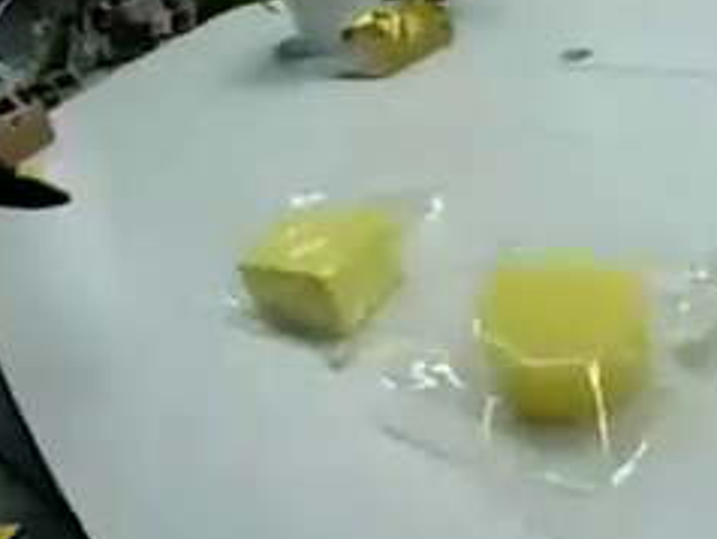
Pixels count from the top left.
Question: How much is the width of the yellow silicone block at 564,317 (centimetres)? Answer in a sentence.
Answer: The breadth of the yellow silicone block at 564,317 is about 7.2 centimetres.

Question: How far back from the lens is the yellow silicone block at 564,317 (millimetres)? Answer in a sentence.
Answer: The distance from the camera to the yellow silicone block at 564,317 is 261 millimetres.

